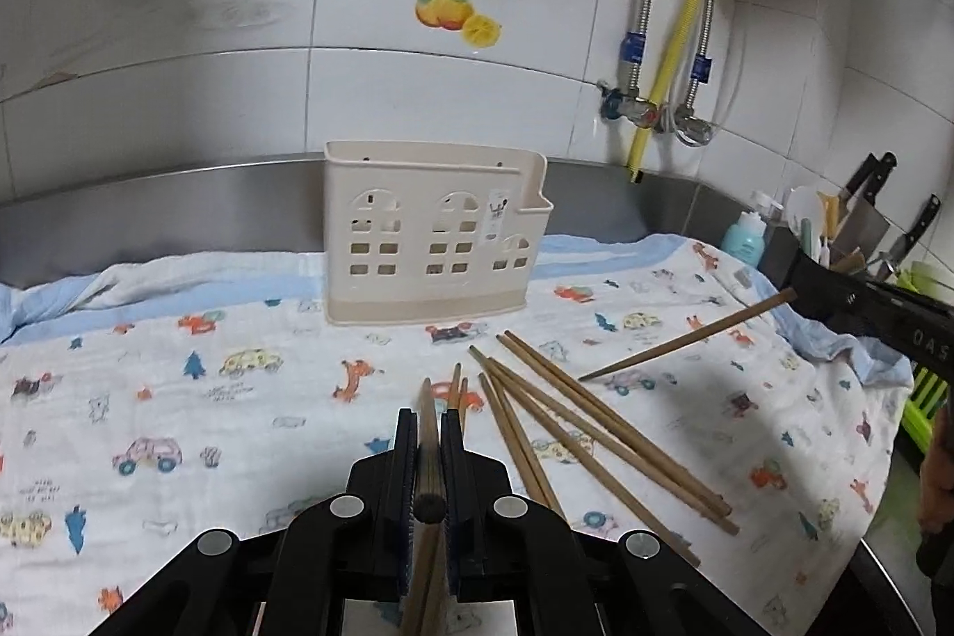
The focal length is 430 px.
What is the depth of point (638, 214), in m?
0.600
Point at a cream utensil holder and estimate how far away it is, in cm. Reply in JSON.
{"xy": [433, 232], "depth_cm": 32.9}
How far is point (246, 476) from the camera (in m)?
0.228
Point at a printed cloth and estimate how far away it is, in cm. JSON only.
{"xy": [147, 392], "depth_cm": 26.2}
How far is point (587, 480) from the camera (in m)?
0.255
